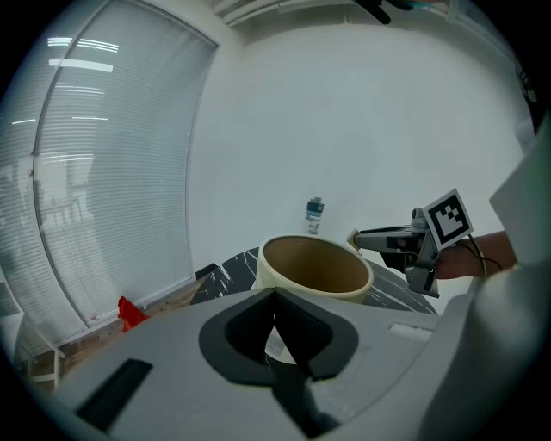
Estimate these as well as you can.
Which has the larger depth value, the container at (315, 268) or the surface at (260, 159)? surface at (260, 159)
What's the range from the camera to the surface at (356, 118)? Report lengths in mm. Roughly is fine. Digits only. 569
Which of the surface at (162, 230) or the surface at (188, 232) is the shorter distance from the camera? surface at (162, 230)
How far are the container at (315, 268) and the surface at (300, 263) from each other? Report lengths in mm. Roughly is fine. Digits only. 35
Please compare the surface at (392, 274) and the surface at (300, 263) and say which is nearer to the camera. surface at (300, 263)
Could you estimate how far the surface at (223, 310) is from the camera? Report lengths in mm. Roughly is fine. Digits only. 63
